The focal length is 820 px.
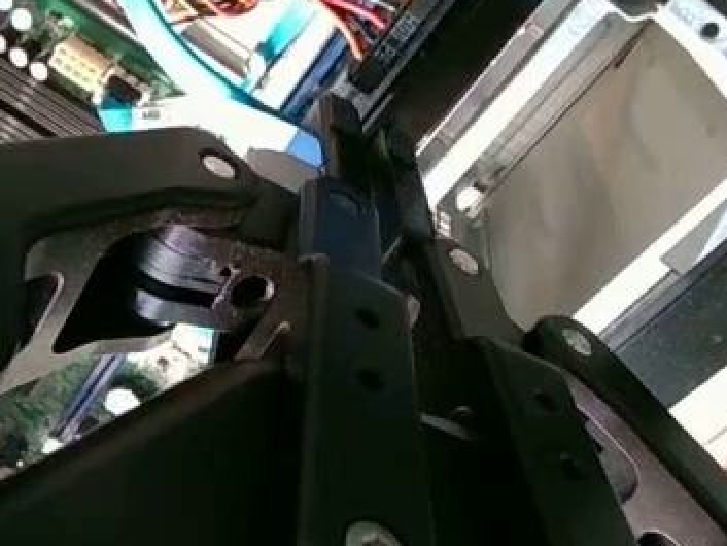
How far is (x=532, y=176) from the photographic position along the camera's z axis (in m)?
0.308

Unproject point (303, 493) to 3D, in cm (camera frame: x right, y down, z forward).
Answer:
(-0.5, 1.8, 6.9)

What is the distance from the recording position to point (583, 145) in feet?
0.916

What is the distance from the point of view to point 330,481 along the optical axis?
0.071 meters

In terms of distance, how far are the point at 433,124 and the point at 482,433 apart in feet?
0.287

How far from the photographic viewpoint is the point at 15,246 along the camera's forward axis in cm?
8.1

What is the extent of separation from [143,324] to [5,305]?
0.037m

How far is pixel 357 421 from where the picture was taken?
0.259 ft

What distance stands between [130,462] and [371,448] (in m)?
0.022

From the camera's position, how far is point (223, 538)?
7.0 centimetres

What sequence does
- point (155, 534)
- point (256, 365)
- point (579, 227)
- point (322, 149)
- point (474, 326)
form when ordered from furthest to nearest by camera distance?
point (579, 227) → point (322, 149) → point (474, 326) → point (256, 365) → point (155, 534)

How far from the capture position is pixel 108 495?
68 mm

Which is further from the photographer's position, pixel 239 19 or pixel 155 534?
pixel 239 19

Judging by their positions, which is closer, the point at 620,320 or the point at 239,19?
the point at 620,320

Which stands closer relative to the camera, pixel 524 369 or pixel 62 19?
pixel 524 369

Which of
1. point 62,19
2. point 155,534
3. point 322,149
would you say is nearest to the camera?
point 155,534

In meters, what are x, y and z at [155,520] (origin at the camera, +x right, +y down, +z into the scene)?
(-0.017, 0.021, 0.068)

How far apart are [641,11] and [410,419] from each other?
0.101 meters

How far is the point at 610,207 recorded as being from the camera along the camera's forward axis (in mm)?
232

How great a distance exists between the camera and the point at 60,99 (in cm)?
31.1

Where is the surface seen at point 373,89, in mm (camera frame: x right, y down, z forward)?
(2, -37, 162)

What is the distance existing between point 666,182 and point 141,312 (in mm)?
136
